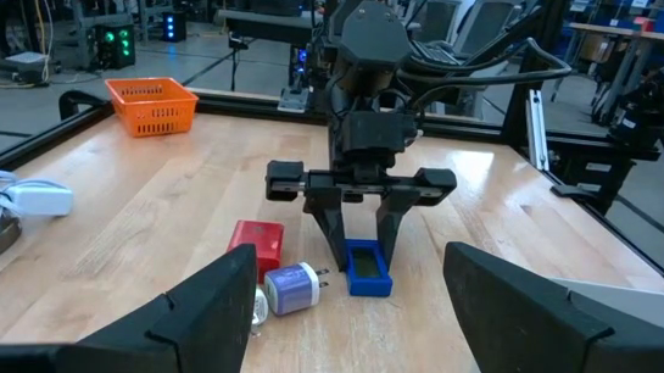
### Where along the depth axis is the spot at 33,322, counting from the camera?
10.6in

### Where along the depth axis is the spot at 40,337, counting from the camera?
10.2in

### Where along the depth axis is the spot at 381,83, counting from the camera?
14.3in

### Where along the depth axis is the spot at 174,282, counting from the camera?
12.7in

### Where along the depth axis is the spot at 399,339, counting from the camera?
11.8in

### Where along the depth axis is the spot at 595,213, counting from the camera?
21.2in

